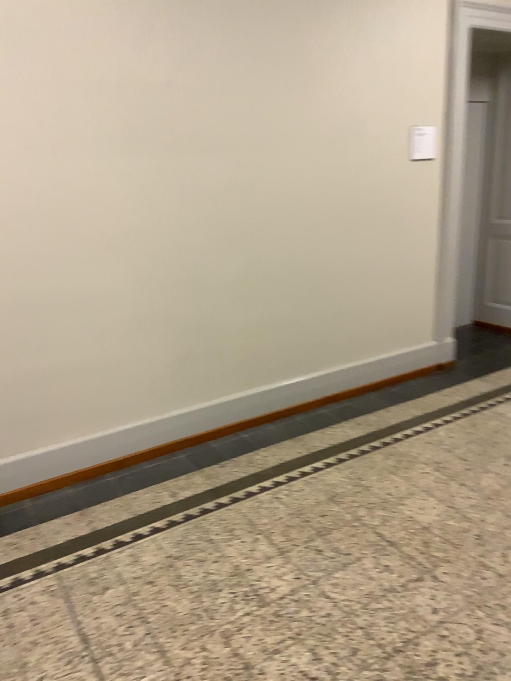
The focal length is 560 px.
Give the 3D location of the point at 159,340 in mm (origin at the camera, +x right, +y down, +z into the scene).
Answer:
(-517, 41, 3078)

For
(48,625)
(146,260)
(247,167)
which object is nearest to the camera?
(48,625)

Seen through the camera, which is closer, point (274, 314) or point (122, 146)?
point (122, 146)

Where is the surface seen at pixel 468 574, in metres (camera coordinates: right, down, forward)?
(0.81, 0.92, 2.14)

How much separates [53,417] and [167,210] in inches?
47.6

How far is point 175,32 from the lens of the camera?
2.70m

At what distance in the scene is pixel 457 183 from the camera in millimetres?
3912

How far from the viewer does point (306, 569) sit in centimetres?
219

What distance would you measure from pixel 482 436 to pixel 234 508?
154 cm

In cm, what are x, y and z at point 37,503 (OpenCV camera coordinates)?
(-105, 82, 272)

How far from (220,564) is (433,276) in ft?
8.61

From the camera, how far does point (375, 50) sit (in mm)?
3344

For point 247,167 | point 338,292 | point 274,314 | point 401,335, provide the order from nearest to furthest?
point 247,167, point 274,314, point 338,292, point 401,335

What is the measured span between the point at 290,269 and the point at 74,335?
1.34 metres

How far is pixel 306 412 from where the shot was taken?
3586 mm

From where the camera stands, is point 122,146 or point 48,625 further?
point 122,146

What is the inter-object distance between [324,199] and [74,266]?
1.57m

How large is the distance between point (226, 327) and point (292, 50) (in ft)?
5.13

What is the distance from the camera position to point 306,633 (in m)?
1.89

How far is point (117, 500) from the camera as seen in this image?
2.71m

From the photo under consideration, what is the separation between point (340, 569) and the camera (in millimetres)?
2188

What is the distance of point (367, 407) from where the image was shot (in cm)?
361

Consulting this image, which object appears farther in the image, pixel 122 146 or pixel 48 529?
pixel 122 146
